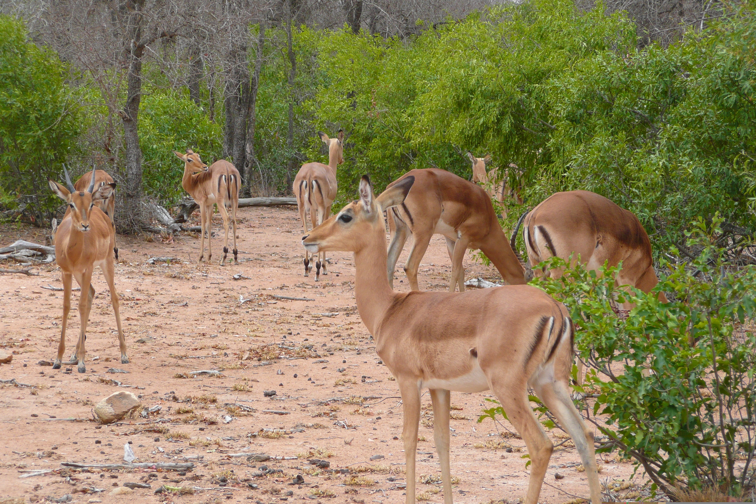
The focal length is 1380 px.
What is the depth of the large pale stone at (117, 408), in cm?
1096.1
